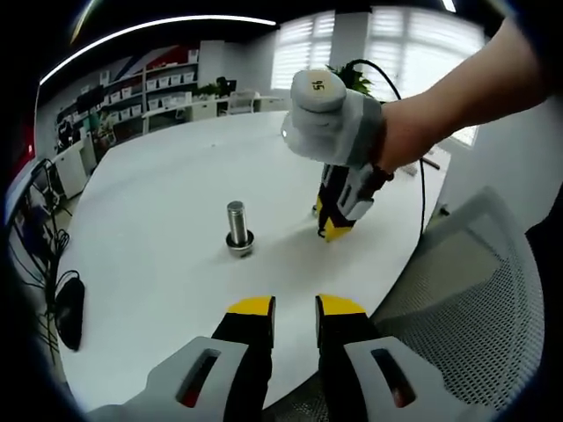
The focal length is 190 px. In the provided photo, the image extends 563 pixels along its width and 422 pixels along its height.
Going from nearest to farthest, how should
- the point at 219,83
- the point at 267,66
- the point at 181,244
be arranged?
1. the point at 181,244
2. the point at 219,83
3. the point at 267,66

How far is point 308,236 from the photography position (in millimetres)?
261

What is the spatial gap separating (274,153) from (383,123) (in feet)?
1.304

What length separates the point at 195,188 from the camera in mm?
332

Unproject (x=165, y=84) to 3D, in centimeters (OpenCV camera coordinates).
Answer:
(-318.2, -324.4, 299.7)

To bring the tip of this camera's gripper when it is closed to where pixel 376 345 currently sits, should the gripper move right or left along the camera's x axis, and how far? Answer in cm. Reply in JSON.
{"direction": "right", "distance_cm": 3.5}

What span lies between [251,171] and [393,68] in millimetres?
2533

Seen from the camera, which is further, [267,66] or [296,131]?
[267,66]

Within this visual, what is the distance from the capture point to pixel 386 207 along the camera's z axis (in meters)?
0.342

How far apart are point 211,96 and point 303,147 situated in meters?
3.435

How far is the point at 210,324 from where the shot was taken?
0.489 ft

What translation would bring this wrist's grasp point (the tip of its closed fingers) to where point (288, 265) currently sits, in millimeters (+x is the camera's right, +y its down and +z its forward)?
(-3, 11, 96)

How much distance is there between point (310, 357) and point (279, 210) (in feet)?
0.721

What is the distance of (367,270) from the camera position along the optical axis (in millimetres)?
221

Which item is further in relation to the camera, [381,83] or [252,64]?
[252,64]

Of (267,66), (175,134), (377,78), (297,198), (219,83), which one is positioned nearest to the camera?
(297,198)

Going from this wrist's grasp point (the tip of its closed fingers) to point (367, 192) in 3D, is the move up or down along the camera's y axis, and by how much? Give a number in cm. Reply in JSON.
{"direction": "up", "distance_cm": 7.2}

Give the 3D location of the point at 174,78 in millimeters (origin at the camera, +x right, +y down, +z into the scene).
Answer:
(-2978, -3417, 3044)

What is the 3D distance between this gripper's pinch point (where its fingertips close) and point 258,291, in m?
0.080

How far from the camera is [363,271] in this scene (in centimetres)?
22.0

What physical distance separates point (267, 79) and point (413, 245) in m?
4.517

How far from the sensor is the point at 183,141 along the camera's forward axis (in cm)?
57.4

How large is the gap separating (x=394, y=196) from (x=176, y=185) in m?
0.482

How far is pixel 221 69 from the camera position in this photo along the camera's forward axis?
3.561m

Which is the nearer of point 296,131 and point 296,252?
point 296,131

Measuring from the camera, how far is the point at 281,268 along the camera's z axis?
0.215 metres

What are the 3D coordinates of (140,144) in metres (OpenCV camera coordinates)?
(-0.687, -0.314, 0.588)
